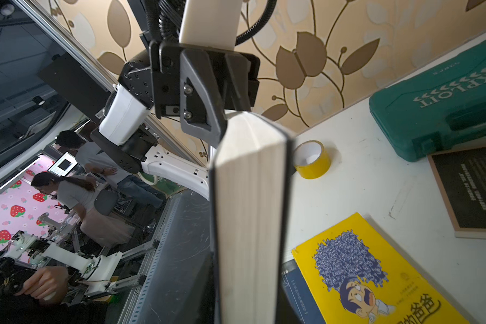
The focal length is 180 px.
Does the end effector need a leftward or rightward shift to align with the yellow-covered book near (366, 286)? Tell me briefly.
To center on the yellow-covered book near (366, 286), the arm must translate right.
Would the hand remain short of the yellow-covered book near (366, 286) following a 52 mm forward move along its axis? (yes/no)
Yes.
